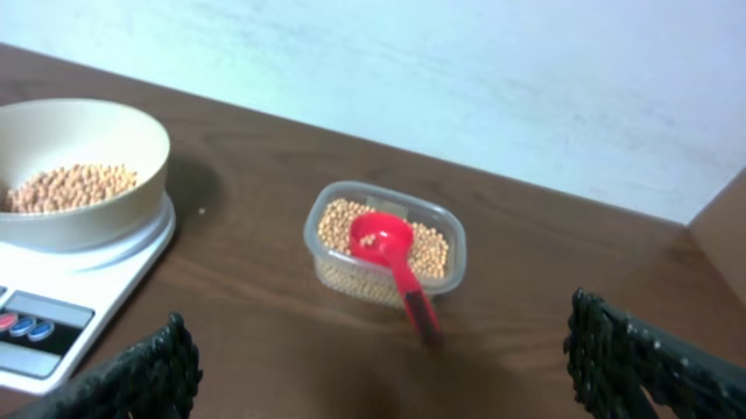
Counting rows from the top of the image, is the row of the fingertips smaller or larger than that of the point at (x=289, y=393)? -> smaller
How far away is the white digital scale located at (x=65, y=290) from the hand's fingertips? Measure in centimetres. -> around 33.5 centimetres
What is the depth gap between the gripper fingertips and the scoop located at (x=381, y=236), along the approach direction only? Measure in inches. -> around 11.0 inches
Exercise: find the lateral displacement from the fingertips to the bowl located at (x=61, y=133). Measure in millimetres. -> 310 millimetres to the left
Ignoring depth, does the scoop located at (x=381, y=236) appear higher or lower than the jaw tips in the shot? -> higher
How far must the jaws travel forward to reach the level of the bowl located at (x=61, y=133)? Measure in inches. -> around 11.7 inches
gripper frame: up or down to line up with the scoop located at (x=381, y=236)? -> down
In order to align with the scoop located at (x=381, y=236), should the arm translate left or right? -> right
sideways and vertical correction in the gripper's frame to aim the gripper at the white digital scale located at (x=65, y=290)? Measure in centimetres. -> 25.4 centimetres to the left, 12.1 centimetres down
